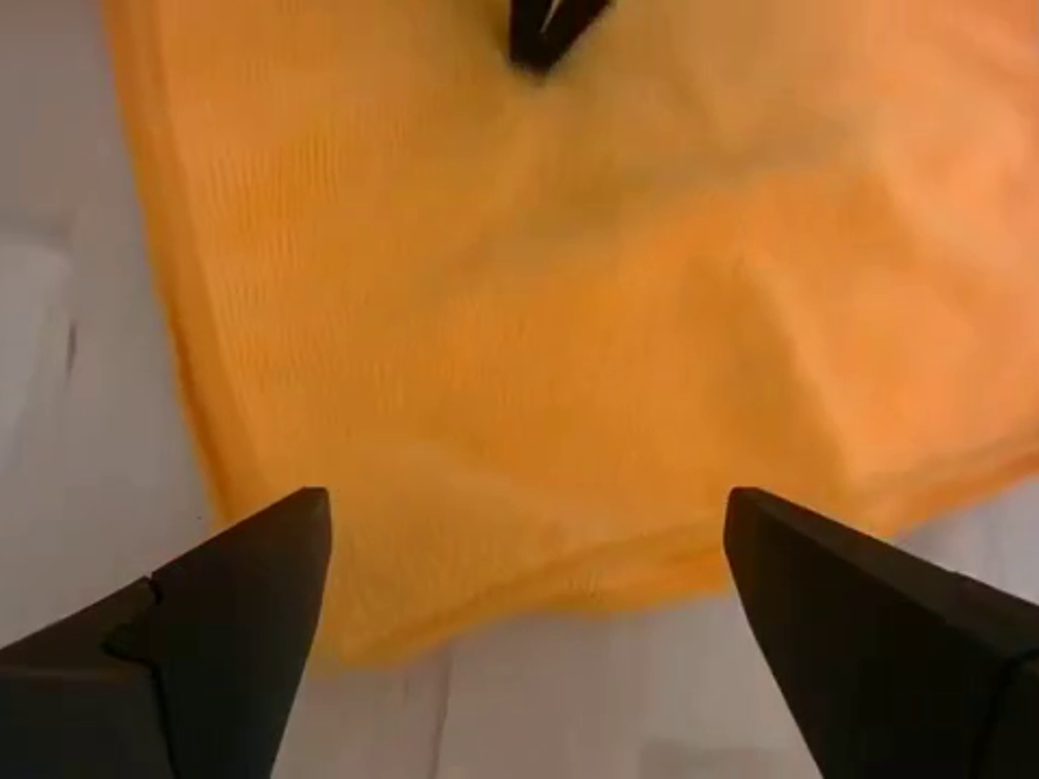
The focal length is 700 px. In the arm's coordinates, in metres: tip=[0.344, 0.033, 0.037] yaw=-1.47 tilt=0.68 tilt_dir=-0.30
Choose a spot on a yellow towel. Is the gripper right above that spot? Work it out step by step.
Yellow towel: at (711, 262)
Where the gripper would land: (457, 531)
Error right in the image: about 0.069 m
Error up in the image: about 0.072 m
Image right, in the arm's axes = (cos(yaw), sin(yaw)) = (cos(-1.47), sin(-1.47)) = (0.101, -0.995)
Image up, in the arm's axes = (-sin(yaw), cos(yaw)) = (0.995, 0.101)
Move = error right * image right + error up * image up = 0.069 * (0.101, -0.995) + 0.072 * (0.995, 0.101) = (0.079, -0.061) m
Target = tip + move = (0.344, 0.033) + (0.079, -0.061) = (0.423, -0.028) m
Distance to move = sqrt(0.079^2 + (-0.061)^2) = 0.100 m
Lined up (within 0.02 m)? 0.100 >= 0.02, so no
